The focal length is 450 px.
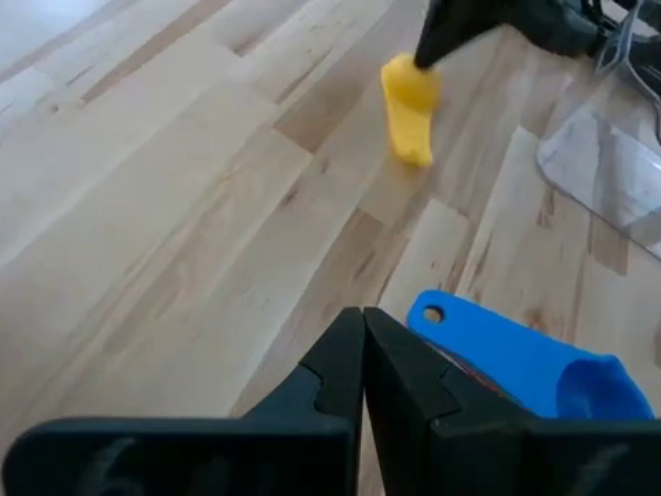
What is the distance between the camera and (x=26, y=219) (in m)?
0.233

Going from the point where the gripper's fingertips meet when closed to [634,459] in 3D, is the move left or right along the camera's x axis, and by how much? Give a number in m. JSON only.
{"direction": "right", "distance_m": 0.016}

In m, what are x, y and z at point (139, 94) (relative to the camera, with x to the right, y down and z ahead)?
(-0.128, -0.103, 0.297)

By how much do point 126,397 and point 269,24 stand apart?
31.3 centimetres

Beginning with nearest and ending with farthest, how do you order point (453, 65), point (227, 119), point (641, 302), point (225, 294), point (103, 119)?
point (225, 294)
point (103, 119)
point (227, 119)
point (641, 302)
point (453, 65)

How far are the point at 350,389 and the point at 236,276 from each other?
202 mm

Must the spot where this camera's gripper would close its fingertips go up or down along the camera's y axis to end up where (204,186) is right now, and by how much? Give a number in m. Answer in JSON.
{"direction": "up", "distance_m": 0.059}

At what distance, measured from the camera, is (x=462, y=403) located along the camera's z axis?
2.44 inches

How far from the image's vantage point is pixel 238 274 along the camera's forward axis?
25.9cm

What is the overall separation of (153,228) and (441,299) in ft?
0.542

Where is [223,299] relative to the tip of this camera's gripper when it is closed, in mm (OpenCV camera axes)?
(-69, 9, 140)

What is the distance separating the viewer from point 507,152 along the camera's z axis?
1.319 ft

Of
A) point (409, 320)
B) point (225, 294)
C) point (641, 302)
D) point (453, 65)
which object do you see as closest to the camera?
point (409, 320)

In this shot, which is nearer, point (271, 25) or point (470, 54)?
point (271, 25)

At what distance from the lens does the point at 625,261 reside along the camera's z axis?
1.262 ft

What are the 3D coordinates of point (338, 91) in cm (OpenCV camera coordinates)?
(0.6, -12.8, 36.5)

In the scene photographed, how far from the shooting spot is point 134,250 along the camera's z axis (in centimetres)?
24.6

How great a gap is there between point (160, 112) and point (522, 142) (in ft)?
1.037

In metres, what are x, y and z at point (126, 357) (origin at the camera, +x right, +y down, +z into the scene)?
(-0.102, 0.054, 0.219)

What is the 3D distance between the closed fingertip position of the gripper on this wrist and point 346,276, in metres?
0.174

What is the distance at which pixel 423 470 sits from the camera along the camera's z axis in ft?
0.205

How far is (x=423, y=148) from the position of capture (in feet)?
1.150

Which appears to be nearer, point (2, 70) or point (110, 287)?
point (110, 287)

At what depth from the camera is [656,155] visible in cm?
48.9

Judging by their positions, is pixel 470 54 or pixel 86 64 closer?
pixel 86 64

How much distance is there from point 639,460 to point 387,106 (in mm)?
360

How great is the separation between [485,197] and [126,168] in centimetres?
26.7
